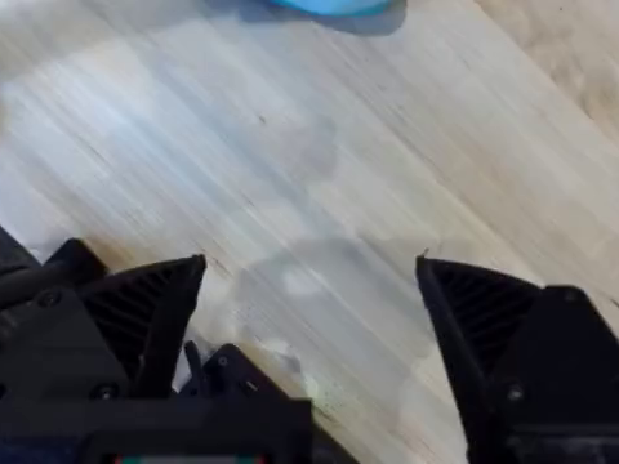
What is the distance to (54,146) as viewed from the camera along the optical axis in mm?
432

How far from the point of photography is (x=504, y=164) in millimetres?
435

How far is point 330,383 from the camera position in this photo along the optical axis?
0.445 m

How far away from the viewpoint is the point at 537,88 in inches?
17.00

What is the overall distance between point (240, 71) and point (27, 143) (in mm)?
207

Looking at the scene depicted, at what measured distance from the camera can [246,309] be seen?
0.441m

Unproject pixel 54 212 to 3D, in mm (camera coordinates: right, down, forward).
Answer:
(-236, -19, 435)

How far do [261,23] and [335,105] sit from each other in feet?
0.330

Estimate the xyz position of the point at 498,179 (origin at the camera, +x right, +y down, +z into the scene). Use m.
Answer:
(0.174, -0.048, 0.436)

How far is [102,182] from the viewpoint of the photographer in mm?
434

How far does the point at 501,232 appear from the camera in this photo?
438 mm

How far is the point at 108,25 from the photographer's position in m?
0.427

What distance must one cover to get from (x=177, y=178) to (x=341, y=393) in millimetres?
252

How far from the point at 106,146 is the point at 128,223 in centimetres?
7.4

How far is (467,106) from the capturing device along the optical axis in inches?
17.02

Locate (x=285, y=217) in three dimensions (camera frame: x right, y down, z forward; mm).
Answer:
(-22, -14, 436)

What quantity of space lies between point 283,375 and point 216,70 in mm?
290

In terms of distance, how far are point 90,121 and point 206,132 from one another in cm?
10.7
